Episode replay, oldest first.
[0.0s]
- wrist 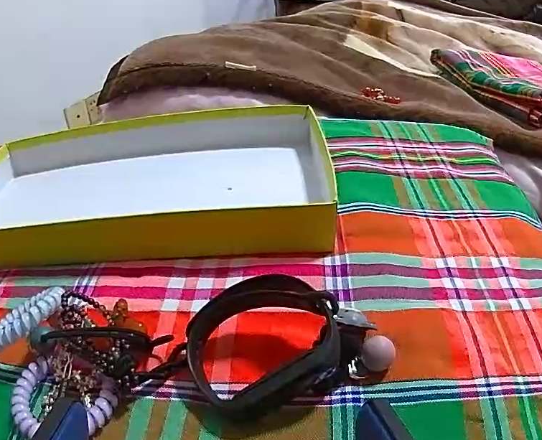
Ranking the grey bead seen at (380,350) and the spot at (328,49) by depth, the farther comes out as the spot at (328,49).
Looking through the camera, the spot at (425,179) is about 314mm away.
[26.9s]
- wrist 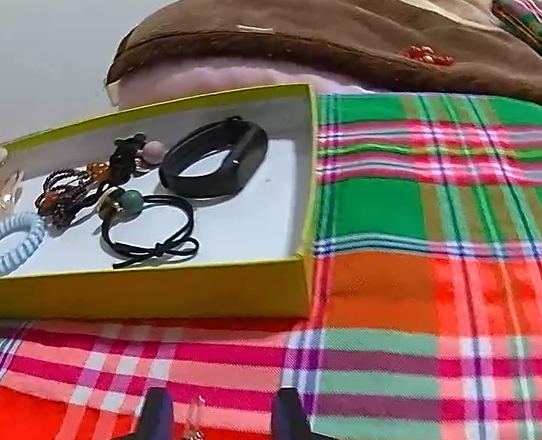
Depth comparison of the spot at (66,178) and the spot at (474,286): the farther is the spot at (66,178).
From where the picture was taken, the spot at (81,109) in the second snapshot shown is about 1099mm away.
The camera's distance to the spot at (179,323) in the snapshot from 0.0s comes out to 208mm.
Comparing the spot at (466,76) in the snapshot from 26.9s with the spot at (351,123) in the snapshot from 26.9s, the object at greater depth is the spot at (466,76) in the snapshot from 26.9s.
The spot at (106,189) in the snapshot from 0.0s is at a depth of 322mm.
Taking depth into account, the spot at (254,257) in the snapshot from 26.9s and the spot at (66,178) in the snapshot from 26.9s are 164mm apart.
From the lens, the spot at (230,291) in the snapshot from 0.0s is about 186mm away.
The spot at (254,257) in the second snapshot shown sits 197mm from the camera.
